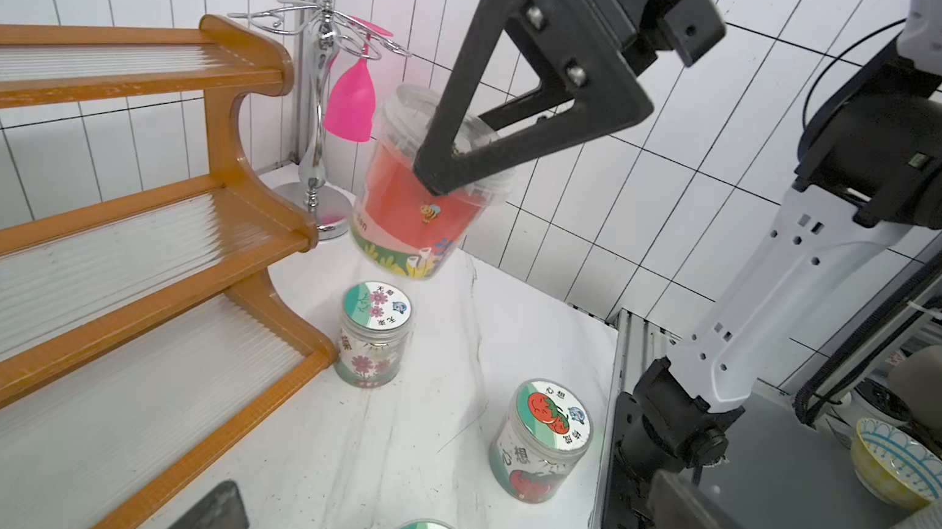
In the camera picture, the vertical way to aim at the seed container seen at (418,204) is up.
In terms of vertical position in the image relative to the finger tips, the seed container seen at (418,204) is further up.
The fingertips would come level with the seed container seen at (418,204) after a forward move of 11.4 cm.
